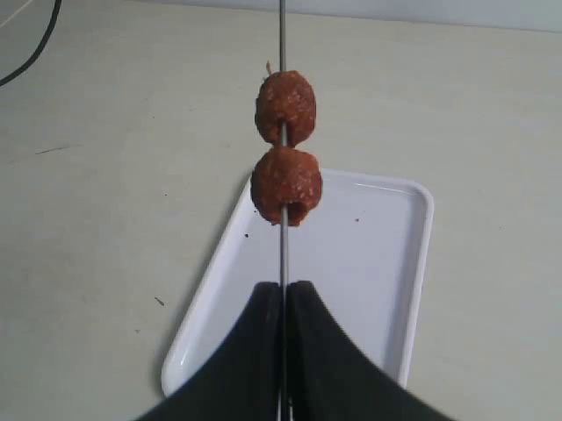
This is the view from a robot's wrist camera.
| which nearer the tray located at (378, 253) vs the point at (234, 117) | the tray located at (378, 253) |
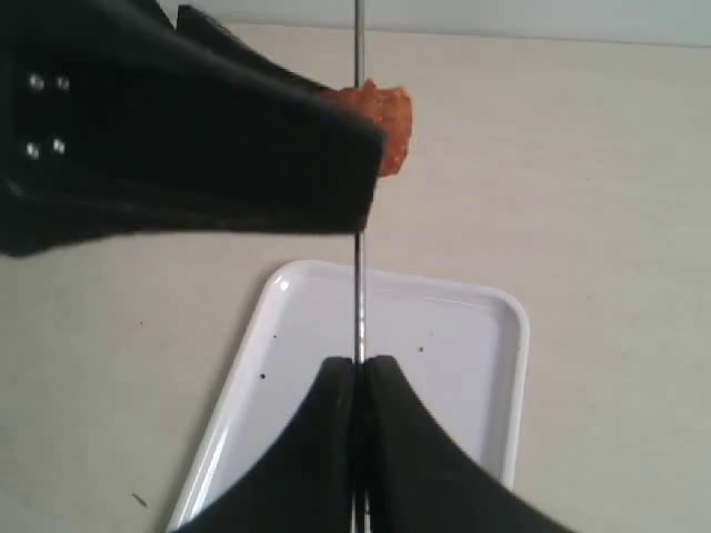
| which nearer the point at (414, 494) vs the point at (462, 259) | the point at (414, 494) |
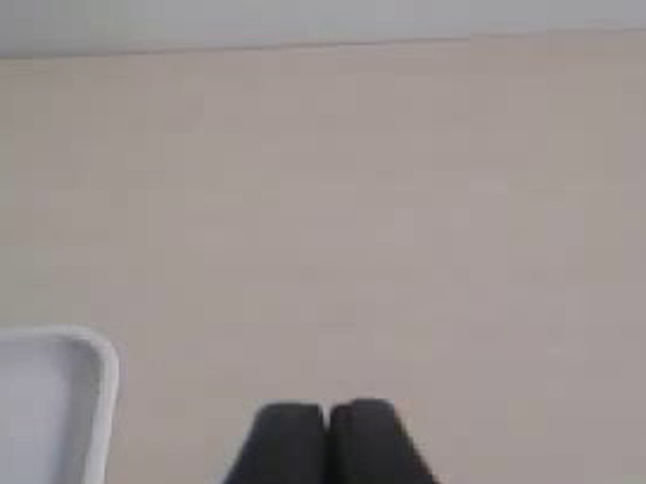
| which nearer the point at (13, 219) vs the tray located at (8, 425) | the tray located at (8, 425) |
